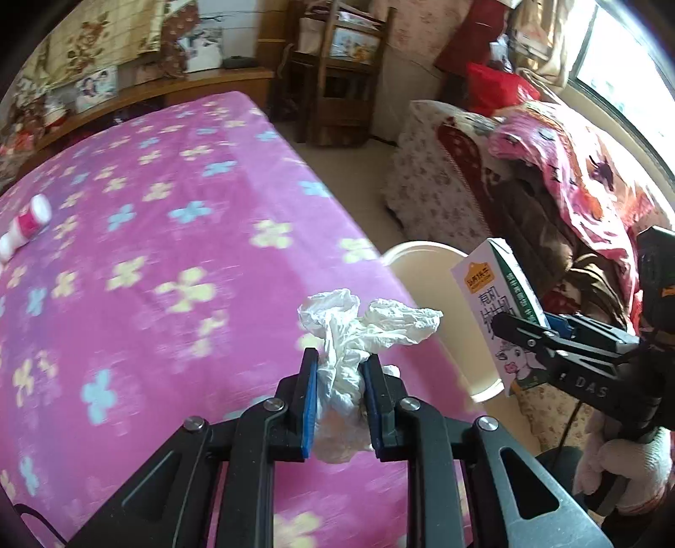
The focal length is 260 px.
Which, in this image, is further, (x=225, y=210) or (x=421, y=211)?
(x=421, y=211)

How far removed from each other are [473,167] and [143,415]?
2.525 ft

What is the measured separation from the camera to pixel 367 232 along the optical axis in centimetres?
92.9

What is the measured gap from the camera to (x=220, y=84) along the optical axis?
2.796ft

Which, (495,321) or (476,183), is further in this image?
(476,183)

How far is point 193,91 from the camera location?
0.802 m

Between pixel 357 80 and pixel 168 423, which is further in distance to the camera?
pixel 357 80

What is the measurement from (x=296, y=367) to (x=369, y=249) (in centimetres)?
13.6

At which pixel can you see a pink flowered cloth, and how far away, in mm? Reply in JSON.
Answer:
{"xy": [168, 253], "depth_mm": 199}

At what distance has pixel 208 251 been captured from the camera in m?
0.208

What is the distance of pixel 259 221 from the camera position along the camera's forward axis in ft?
0.791

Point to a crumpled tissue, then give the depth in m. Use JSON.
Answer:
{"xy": [354, 337], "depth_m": 0.116}

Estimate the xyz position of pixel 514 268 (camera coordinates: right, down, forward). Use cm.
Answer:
(12.7, -1.5, 15.4)

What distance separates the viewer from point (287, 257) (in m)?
0.223

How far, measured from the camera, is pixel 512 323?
14.2cm

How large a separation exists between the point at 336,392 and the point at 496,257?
0.143 m

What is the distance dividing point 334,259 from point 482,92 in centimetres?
93.2

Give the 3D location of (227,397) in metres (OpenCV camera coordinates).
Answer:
(-0.072, 0.070, 0.149)

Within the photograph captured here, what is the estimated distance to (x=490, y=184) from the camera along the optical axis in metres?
0.537
